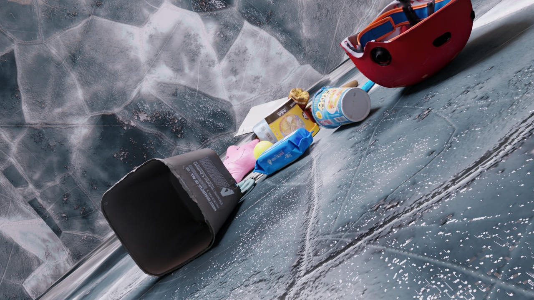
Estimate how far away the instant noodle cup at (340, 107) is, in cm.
82.2
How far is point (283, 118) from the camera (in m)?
1.176
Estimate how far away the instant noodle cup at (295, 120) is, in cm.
103.8
